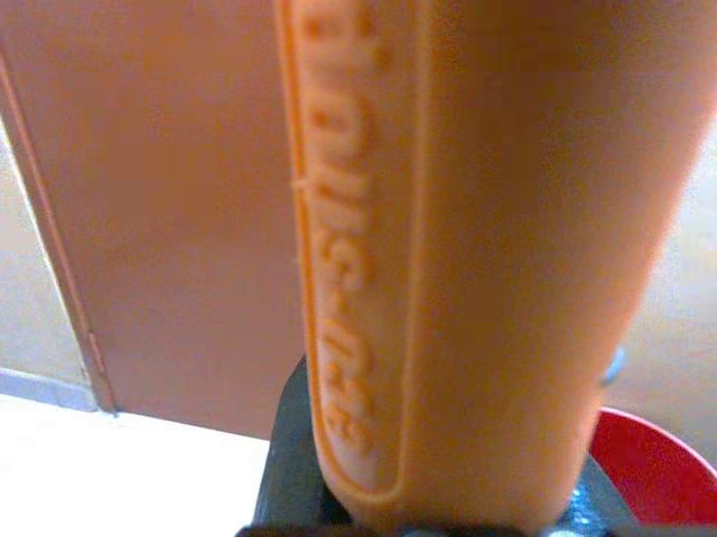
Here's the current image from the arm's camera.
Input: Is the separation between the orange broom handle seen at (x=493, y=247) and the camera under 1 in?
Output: No.
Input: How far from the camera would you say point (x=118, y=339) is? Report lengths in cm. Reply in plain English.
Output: Point (x=118, y=339) is at a depth of 91.0 cm.
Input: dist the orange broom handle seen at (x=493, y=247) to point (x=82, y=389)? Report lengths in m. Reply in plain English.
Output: Measured in 3D, the distance from the orange broom handle seen at (x=493, y=247) to point (x=82, y=389) is 1.175 m.
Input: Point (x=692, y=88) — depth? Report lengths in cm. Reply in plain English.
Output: Point (x=692, y=88) is at a depth of 4.2 cm.
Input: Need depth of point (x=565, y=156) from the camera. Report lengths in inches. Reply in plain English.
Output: From the viewpoint of this photo, point (x=565, y=156) is 1.7 in away.
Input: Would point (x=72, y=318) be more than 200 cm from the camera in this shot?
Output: No.
